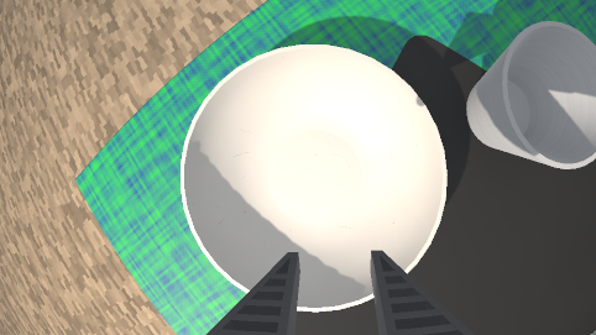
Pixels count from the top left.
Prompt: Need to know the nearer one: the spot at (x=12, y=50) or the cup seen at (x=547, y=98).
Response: the cup seen at (x=547, y=98)

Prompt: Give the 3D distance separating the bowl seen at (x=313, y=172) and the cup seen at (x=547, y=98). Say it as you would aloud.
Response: one hundred eighty-six millimetres

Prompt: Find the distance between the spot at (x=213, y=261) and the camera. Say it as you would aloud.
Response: two hundred nineteen millimetres

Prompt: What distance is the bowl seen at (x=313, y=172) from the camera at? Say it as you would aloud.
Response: two hundred fifty-one millimetres

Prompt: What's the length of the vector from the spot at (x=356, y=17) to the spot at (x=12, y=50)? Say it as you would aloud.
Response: one thousand five hundred ninety-eight millimetres

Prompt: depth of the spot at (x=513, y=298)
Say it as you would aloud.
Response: two hundred thirty-four millimetres

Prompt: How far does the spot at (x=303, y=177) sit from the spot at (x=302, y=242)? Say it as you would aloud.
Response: forty-nine millimetres

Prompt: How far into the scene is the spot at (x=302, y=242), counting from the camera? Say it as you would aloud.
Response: two hundred fifty-one millimetres

